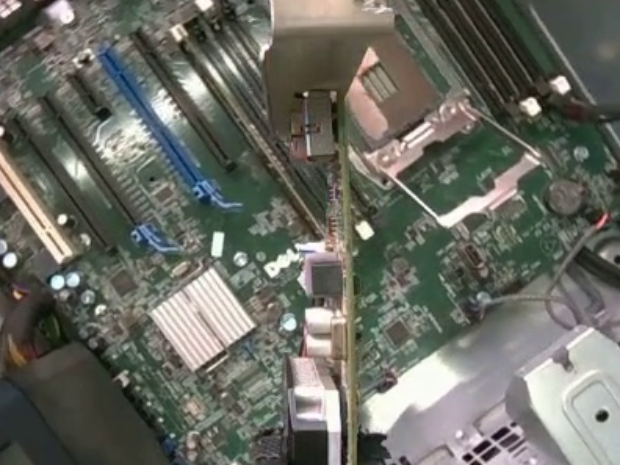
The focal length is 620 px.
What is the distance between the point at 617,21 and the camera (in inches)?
12.03

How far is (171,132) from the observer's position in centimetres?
34.4

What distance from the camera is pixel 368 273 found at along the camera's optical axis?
35.2 centimetres

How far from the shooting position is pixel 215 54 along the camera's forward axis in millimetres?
346

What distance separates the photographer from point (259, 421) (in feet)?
1.126

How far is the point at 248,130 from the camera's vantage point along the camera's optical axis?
1.132ft

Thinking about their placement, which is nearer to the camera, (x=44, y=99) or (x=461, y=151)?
(x=44, y=99)

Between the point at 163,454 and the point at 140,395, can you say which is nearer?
the point at 163,454

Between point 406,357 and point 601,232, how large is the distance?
13.2 centimetres

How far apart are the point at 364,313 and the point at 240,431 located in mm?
97

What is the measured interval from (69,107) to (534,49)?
10.41 inches

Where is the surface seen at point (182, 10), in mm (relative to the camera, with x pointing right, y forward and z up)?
(-68, 333, 118)

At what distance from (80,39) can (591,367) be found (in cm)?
31.1

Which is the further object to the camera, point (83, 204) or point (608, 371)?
point (83, 204)

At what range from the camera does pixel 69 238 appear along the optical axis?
337 millimetres

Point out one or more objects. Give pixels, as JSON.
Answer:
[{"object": "thin green-edged gpu", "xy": [335, 359]}]

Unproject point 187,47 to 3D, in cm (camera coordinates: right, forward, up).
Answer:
(-6.7, 33.7, 10.0)

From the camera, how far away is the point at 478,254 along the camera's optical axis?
345 mm
